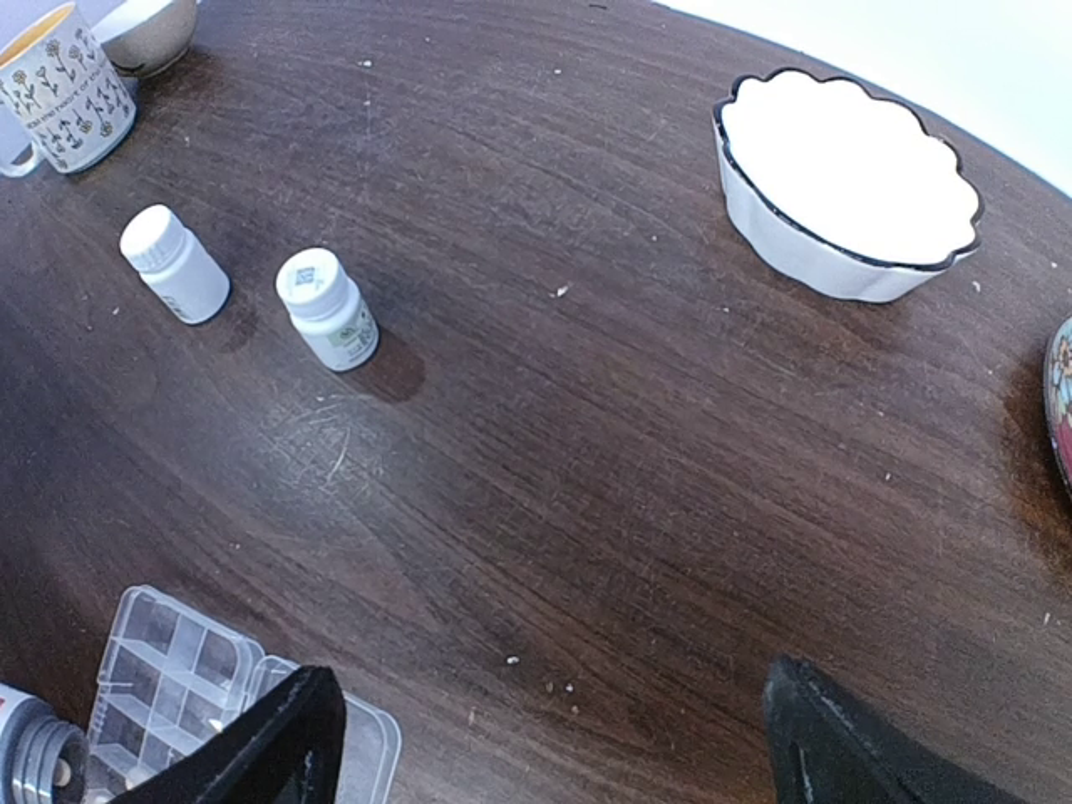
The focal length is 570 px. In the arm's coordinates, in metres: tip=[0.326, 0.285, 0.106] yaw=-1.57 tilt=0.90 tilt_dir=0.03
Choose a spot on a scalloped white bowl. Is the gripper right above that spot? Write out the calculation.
Scalloped white bowl: pixel (846, 196)
Where the gripper would land: (564, 689)
Gap right in the image ≈ 0.152 m
Gap up in the image ≈ 0.213 m
Image right, in the arm's axes = (cos(yaw), sin(yaw)) = (cos(-1.57), sin(-1.57)) = (0.001, -1.000)
Image up, in the arm's axes = (-sin(yaw), cos(yaw)) = (1.000, 0.001)
Move = gap right × image right + gap up × image up = 0.152 × (0.001, -1.000) + 0.213 × (1.000, 0.001) = (0.213, -0.152) m
New position = tip + move = (0.326, 0.285) + (0.213, -0.152) = (0.539, 0.133) m
Length of the move = √(0.213² + (-0.152)²) = 0.262 m
Lined up (within 0.02 m)? 0.262 ≥ 0.02, so no
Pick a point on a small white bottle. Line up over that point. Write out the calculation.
Small white bottle: pixel (173, 263)
Where the gripper would land: (564, 689)
Gap right in the image ≈ -0.170 m
Gap up in the image ≈ 0.160 m
Image right, in the arm's axes = (cos(yaw), sin(yaw)) = (cos(-1.57), sin(-1.57)) = (0.001, -1.000)
Image up, in the arm's axes = (-sin(yaw), cos(yaw)) = (1.000, 0.001)
Move = gap right × image right + gap up × image up = -0.170 × (0.001, -1.000) + 0.160 × (1.000, 0.001) = (0.160, 0.170) m
New position = tip + move = (0.326, 0.285) + (0.160, 0.170) = (0.486, 0.455) m
Length of the move = √(0.160² + 0.170²) = 0.233 m
Lined up before moving (within 0.02 m)? 0.233 ≥ 0.02, so no
